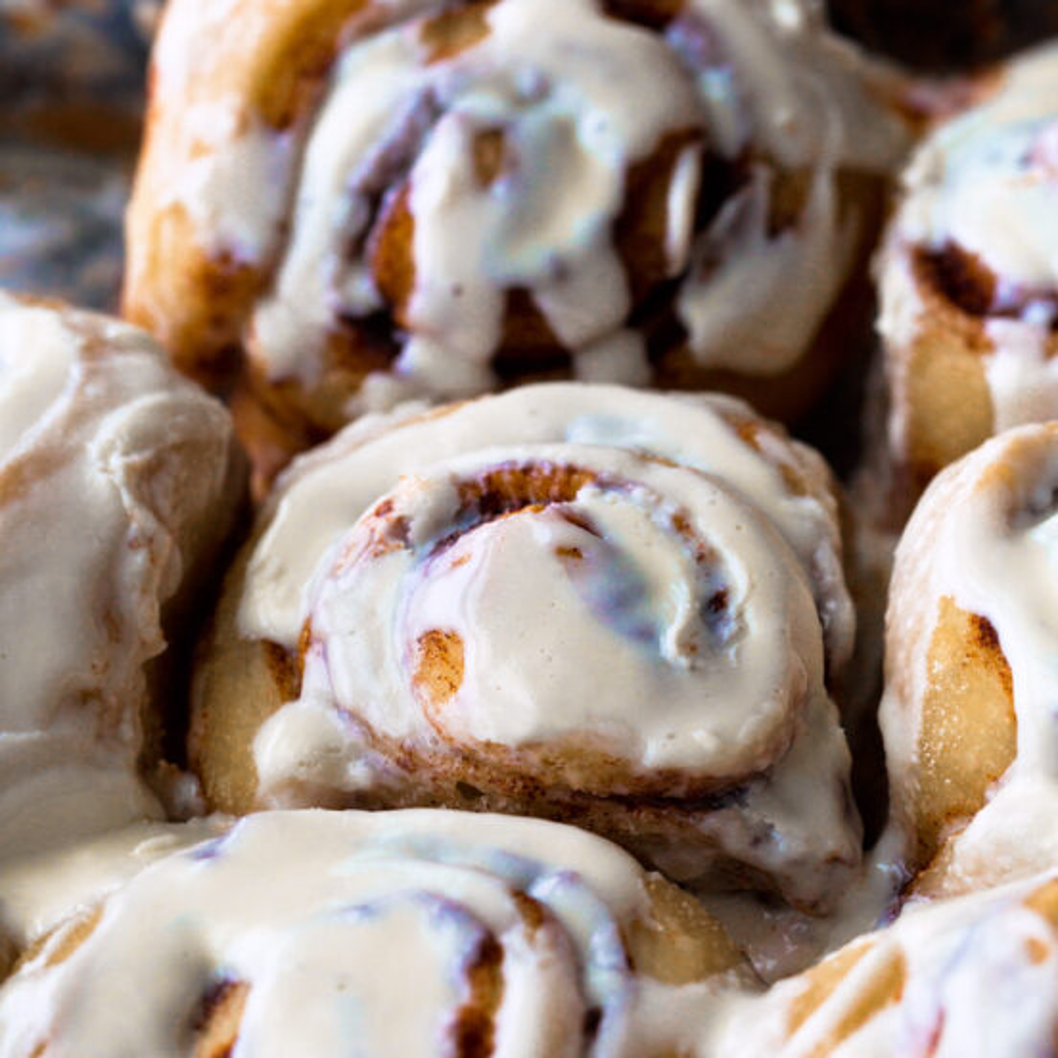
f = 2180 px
1. Okay, and how long is the cinnamon swirl at (549,631), in mm?
73 millimetres
2. So how far away from us is the cinnamon swirl at (549,631) in this picture, in mm?
246 millimetres
